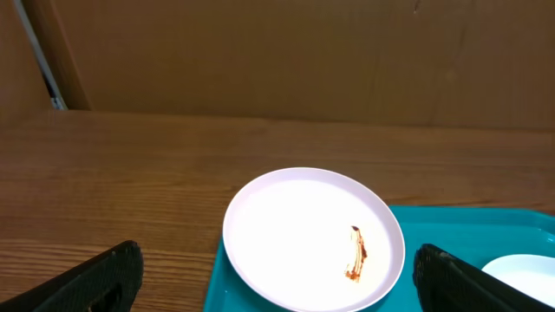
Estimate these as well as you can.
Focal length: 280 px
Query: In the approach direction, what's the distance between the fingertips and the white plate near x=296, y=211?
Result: I'd say 8.0 in.
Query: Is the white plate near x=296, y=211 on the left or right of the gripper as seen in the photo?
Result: The answer is right.
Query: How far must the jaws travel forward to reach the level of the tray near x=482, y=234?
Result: Close to 7.5 in.
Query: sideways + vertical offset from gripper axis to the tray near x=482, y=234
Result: Move 9.6 in right and 6.2 in down.
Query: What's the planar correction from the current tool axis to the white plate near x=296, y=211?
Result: Move 0.8 in right and 5.3 in down.
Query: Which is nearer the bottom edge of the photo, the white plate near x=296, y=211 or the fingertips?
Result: The fingertips are nearer the bottom of the photo than the white plate near x=296, y=211.
